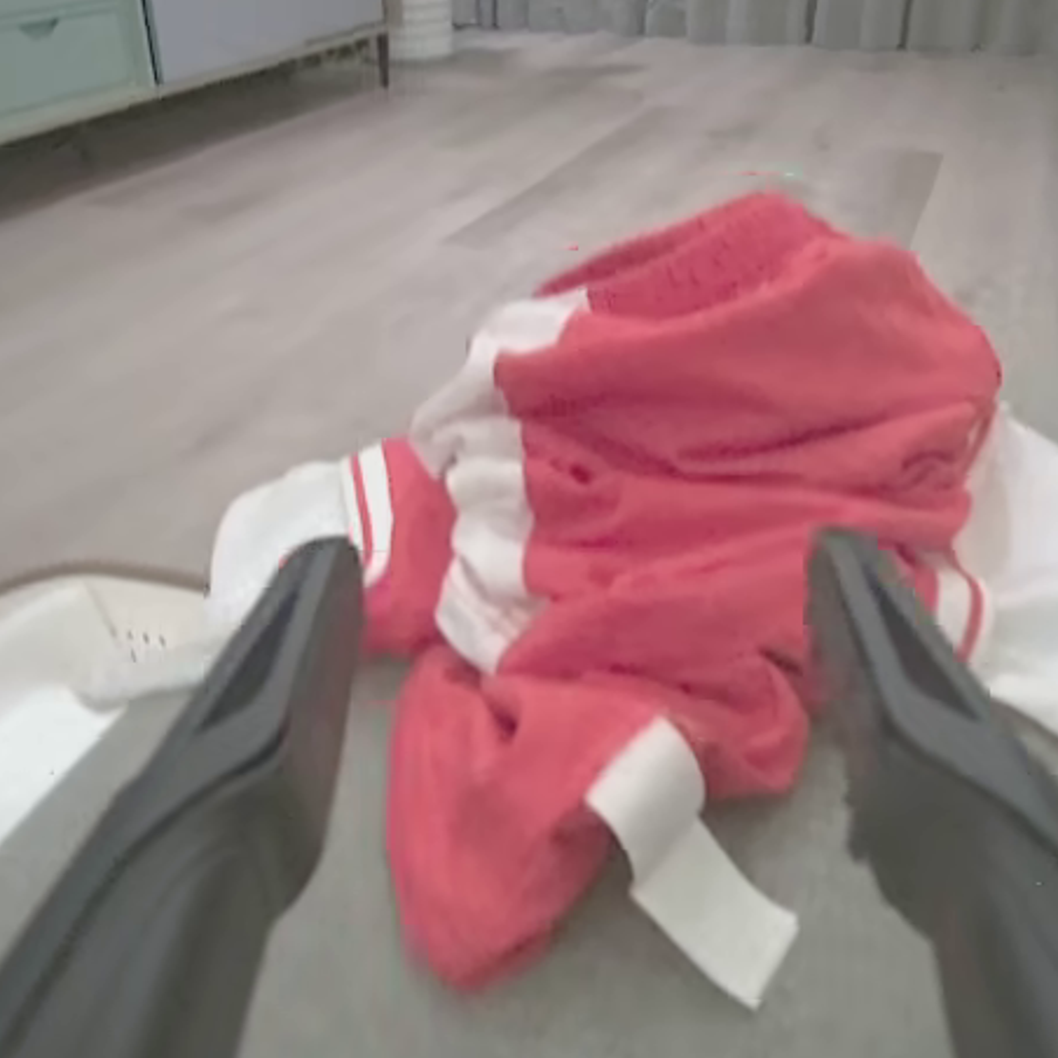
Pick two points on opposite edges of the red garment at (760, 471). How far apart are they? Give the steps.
Physical span ≈ 20.6 cm
Opposite edges: (398, 714), (974, 328)
Span in pixels = sqrt((974 - 398)^2 + (714 - 328)^2) = 693 px
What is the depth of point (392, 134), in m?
2.607
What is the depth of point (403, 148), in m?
2.484
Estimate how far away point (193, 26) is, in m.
2.335
